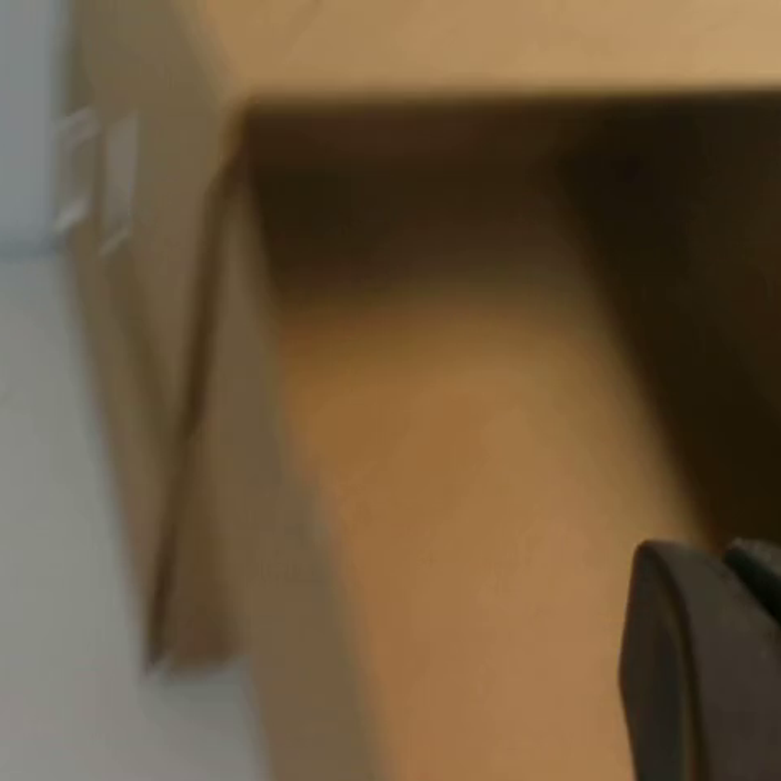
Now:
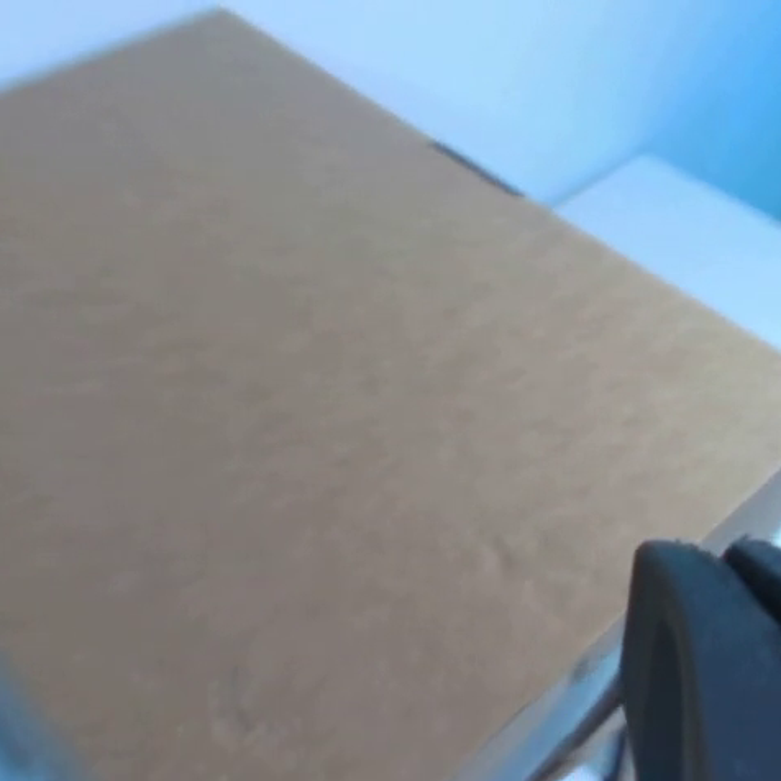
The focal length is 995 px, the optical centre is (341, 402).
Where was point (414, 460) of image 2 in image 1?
out of view
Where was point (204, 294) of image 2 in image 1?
out of view
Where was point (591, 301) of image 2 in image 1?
out of view
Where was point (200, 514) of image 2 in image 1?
out of view
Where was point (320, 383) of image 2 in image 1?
out of view
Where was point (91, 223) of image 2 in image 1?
out of view
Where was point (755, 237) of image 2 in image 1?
out of view
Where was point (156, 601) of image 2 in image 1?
out of view
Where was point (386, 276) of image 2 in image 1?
out of view
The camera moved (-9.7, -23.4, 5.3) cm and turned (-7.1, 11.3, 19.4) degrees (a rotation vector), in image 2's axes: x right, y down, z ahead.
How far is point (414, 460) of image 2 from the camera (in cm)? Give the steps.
Same point in image 1: out of view, so can't triangulate
Estimated depth ~ 31.1 cm
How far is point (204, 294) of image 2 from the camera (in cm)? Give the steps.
Same point in image 1: out of view, so can't triangulate
Estimated depth ~ 36.0 cm
